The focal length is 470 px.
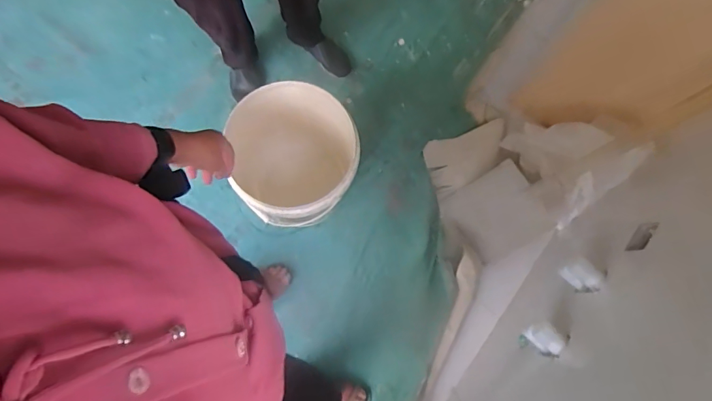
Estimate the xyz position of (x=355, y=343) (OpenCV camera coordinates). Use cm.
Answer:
(-0.1, 37.6, 122.9)

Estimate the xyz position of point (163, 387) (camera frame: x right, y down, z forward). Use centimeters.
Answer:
(-10.4, 10.1, 25.3)

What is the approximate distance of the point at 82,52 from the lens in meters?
1.510

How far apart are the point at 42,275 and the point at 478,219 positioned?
3.819 feet

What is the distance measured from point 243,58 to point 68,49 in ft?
2.237

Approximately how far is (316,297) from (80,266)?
1086 mm

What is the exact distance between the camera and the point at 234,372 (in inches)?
12.10

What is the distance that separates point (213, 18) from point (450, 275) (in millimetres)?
873

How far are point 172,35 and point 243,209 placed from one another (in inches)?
26.10

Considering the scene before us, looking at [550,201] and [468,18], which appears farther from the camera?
[468,18]

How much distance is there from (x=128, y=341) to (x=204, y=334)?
55mm

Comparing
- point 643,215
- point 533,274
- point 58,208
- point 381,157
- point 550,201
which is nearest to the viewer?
point 58,208

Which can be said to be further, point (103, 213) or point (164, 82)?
point (164, 82)

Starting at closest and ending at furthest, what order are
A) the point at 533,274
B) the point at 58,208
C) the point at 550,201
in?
the point at 58,208
the point at 550,201
the point at 533,274

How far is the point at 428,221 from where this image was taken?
4.440ft

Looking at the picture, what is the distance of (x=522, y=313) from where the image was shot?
4.121 feet

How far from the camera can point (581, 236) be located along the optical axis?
1.234 meters

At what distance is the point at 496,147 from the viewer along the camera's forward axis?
135.0cm

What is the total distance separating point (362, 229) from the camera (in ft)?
4.509

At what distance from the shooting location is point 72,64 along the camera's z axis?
151.4 centimetres

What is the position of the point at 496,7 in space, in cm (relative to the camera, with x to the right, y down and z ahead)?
(47.1, -64.5, 156.5)

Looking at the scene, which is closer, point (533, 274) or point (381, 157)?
point (533, 274)

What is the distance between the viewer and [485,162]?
4.467 feet
